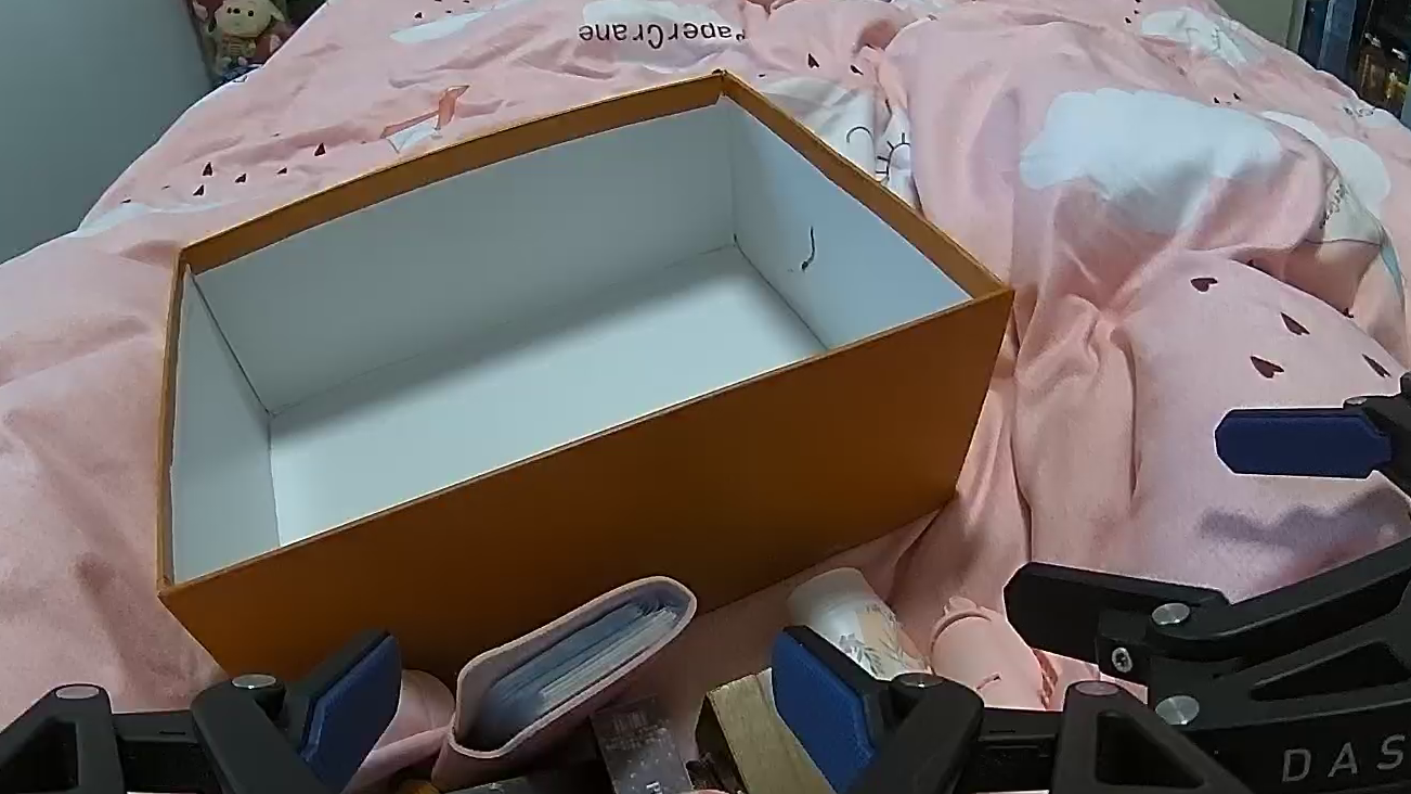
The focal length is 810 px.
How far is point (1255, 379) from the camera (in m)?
0.210
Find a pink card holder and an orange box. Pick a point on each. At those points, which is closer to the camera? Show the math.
Pink card holder: at (577, 671), depth ~ 21.9 cm
Orange box: at (587, 509), depth ~ 24.4 cm
Compare the depths: 21.9 < 24.4
Closer: pink card holder
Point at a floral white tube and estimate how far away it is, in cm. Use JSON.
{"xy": [858, 623], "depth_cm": 27.7}
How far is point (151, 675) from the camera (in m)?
0.250
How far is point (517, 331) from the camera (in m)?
0.444
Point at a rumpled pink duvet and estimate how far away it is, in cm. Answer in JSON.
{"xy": [1183, 216], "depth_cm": 30.8}
